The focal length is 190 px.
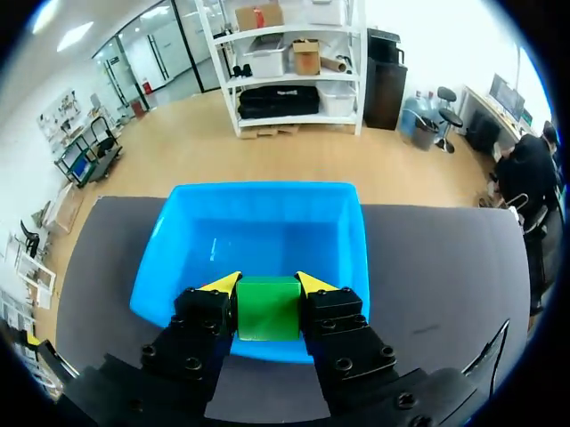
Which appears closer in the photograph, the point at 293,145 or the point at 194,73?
the point at 293,145

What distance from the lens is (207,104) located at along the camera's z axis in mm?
2354

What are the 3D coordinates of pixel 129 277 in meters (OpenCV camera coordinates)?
(-0.252, 0.123, 0.238)

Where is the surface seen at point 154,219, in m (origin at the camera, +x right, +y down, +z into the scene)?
(-0.228, 0.022, 0.305)

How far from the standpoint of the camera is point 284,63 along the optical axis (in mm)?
1084

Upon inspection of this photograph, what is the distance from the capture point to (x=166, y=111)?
2604 mm

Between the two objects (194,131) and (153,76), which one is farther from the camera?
(153,76)

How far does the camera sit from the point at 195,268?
0.23m

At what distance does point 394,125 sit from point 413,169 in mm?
560

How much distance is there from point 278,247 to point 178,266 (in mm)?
138

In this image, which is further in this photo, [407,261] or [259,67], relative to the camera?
[259,67]

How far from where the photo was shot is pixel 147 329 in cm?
18.5

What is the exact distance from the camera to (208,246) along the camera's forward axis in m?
0.25

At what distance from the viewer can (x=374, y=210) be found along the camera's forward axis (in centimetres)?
24.5

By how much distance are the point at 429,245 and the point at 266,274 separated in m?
0.23

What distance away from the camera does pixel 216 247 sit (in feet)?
0.80

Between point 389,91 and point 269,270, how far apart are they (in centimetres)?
173.5
